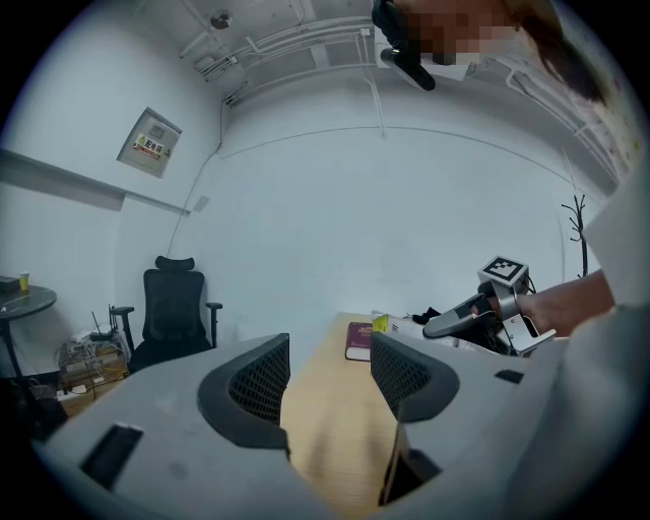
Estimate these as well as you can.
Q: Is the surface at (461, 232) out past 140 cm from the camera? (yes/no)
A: No
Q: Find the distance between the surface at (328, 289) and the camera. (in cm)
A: Around 94.2 cm.
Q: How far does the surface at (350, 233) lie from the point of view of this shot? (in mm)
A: About 935 mm.
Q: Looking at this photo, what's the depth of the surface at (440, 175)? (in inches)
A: The camera is 32.5 in from the surface at (440, 175).
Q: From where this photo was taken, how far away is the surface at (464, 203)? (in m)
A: 0.781 m from the camera.
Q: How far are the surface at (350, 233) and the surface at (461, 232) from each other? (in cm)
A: Somewhere around 71.7 cm.
